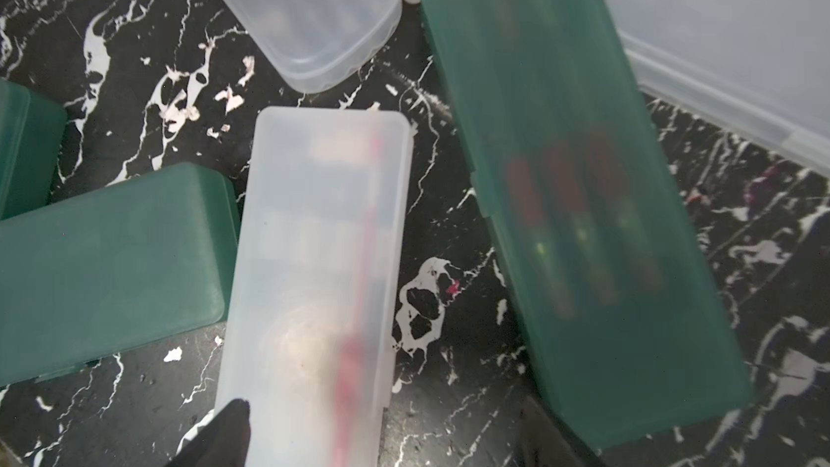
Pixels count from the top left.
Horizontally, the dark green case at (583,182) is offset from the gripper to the right.
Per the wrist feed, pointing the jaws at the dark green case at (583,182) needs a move up.
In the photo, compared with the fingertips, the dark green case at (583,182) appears higher.
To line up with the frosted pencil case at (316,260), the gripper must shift left.
